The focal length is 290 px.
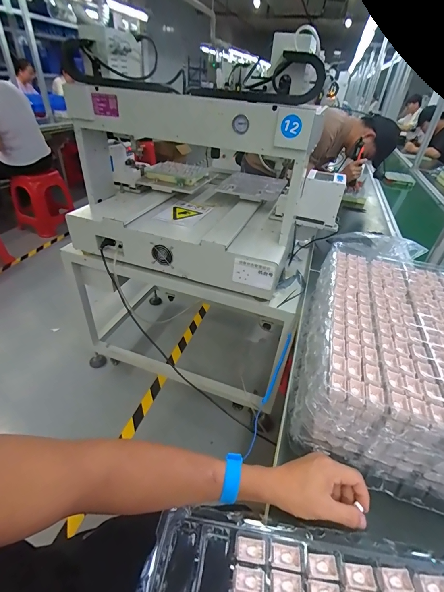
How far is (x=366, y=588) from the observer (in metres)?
0.34

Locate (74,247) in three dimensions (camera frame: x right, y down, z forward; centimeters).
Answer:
(-53.6, -17.8, 106.8)

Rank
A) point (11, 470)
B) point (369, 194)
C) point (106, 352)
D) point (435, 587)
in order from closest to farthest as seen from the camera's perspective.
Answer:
point (11, 470) < point (435, 587) < point (106, 352) < point (369, 194)

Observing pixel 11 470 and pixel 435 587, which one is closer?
pixel 11 470

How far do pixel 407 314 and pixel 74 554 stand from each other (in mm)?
671

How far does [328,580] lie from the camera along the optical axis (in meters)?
0.34

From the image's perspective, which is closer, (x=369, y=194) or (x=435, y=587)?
(x=435, y=587)

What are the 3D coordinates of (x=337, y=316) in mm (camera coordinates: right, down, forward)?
(213, 38, 542)

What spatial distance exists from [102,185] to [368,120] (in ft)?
4.25

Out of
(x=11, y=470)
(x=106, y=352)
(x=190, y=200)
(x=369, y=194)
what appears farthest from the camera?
(x=369, y=194)

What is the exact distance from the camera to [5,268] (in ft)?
7.29

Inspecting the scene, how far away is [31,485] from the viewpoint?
0.740 feet

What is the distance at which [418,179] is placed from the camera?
7.336ft

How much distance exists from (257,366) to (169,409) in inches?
20.17

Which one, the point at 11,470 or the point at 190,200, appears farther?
the point at 190,200

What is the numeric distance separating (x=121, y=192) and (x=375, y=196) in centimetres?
132.6

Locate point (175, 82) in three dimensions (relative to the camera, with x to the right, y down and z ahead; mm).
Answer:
(-124, -566, 776)

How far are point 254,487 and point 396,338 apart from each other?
0.34 m

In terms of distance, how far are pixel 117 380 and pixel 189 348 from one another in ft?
1.37

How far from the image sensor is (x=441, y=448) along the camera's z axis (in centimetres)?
36.7

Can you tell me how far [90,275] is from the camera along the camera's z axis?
1156 millimetres

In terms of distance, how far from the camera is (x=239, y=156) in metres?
1.75

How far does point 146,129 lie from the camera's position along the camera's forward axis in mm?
1027
